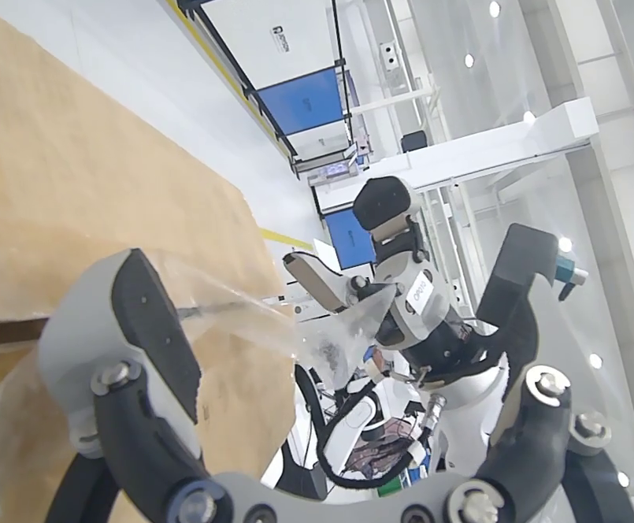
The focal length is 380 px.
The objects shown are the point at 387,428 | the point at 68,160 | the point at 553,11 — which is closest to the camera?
the point at 68,160

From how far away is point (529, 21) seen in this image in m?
4.814

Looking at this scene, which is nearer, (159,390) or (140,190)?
(159,390)

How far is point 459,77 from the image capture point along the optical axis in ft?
20.735

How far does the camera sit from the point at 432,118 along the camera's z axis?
257.21 inches

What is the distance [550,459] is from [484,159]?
5.972 meters

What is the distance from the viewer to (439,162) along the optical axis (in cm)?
560.0

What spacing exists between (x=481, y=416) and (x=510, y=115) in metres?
6.355

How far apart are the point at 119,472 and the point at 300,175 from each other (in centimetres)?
596.9

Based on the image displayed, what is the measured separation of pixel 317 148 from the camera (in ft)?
17.726

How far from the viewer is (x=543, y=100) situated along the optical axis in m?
4.929

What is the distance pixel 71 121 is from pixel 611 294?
6.260 m

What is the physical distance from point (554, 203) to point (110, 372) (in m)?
6.578

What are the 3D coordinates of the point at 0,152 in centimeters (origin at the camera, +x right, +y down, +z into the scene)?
(-9.5, -3.2, 11.3)

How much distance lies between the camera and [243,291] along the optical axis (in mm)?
283

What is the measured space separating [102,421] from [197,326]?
13.1cm

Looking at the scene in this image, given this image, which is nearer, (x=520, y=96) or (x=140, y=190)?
(x=140, y=190)

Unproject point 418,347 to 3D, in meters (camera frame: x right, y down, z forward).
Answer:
(0.076, 0.065, 0.279)

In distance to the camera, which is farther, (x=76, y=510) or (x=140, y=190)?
(x=140, y=190)

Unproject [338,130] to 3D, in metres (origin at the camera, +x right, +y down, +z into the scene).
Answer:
(0.290, -1.757, 5.003)

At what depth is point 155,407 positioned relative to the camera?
7.9 cm

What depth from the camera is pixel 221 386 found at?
0.222 m

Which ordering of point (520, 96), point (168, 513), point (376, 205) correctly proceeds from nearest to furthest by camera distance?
point (168, 513) < point (376, 205) < point (520, 96)
